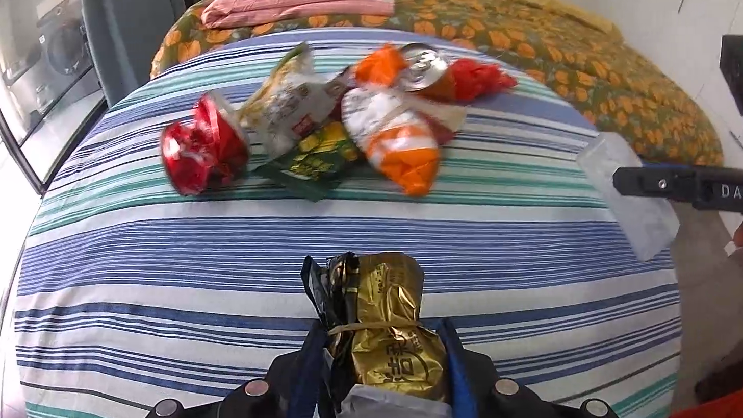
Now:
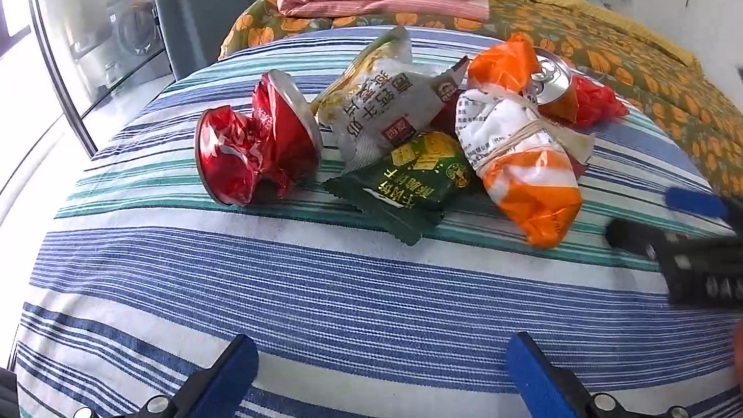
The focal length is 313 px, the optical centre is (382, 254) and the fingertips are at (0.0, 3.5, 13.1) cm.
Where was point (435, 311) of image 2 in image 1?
[340, 246]
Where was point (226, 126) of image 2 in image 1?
[179, 136]
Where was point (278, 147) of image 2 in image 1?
[220, 148]
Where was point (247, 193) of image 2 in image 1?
[201, 184]
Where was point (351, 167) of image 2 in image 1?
[272, 157]
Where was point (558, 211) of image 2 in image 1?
[420, 167]
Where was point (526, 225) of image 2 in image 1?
[401, 181]
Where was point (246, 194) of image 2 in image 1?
[200, 185]
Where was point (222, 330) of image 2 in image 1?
[194, 282]
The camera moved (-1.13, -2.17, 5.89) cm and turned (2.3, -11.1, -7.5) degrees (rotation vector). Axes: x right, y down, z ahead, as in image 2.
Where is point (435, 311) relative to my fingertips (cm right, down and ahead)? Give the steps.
In image 1: (340, 246)
Lens distortion: small
With the camera's turn undone = (340, 246) rotated by (-2.3, 11.1, 7.5) degrees = (401, 257)
Disparity in y = 257 - 311 = -54 px
Pixels from centre = 257 - 254 = 3 px
Depth = (focal length * move down - pixels from centre * move ahead) / disparity = (313 * (-2.17) - 3 * 5.89) / (-54) = (-679.21 - 17.67) / (-54) = -696.88 / (-54) = 12.9 cm
Right of the camera = (x - centre x) * depth / focal length = (435 - 382) * 12.9 / 313 = 2.2 cm
Down from the camera = (y - centre y) * depth / focal length = (311 - 254) * 12.9 / 313 = 2.3 cm
Offset = (right, down, depth) - fingertips = (2.2, 2.3, 12.9) - (0.0, 3.5, 13.1) = (2.2, -1.2, -0.2) cm
Between the fingers? maybe
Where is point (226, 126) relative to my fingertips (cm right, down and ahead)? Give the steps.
In image 1: (179, 136)
Lens distortion: too large to triangulate
Estimated depth ~ 12.4 cm
Right of the camera ~ -7.3 cm
Down from the camera ~ -6.0 cm
Offset = (right, down, depth) - fingertips = (-7.3, -6.0, 12.4) - (0.0, 3.5, 13.1) = (-7.3, -9.5, -0.7) cm
Between the fingers? no
